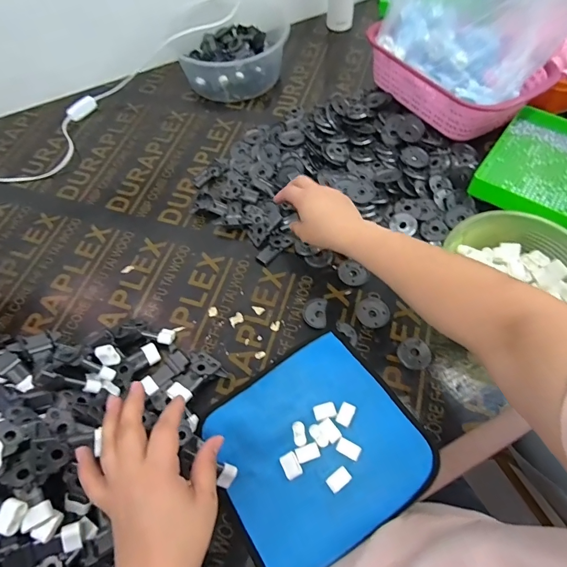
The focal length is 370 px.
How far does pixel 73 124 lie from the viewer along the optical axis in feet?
2.37

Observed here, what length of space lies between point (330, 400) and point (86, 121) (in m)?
0.70

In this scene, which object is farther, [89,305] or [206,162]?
[206,162]

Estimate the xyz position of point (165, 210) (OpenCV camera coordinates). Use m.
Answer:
(-0.194, -0.120, 0.615)

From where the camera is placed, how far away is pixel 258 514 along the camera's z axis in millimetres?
393

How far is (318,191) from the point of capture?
0.47 metres

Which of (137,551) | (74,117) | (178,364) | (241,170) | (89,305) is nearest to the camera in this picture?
(137,551)

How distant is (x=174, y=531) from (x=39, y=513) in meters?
0.17

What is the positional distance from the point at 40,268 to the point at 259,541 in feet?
1.59

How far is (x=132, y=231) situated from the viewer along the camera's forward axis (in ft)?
1.95

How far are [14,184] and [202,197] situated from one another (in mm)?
344

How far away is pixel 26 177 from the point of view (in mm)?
662

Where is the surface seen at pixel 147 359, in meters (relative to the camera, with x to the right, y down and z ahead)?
(-0.173, 0.096, 0.474)

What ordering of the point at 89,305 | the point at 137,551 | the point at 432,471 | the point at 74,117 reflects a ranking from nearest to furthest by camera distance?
the point at 137,551, the point at 432,471, the point at 89,305, the point at 74,117

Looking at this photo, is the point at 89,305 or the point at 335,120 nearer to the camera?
the point at 89,305

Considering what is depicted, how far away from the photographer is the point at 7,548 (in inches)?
13.21

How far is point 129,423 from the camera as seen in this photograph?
0.981 feet

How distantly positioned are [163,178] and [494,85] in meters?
0.56

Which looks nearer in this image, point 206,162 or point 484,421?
point 484,421

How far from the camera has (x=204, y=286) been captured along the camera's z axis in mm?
542

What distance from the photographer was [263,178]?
1.991 feet

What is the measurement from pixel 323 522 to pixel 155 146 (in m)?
0.65

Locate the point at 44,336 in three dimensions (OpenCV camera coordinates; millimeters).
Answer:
(-307, 68, 477)
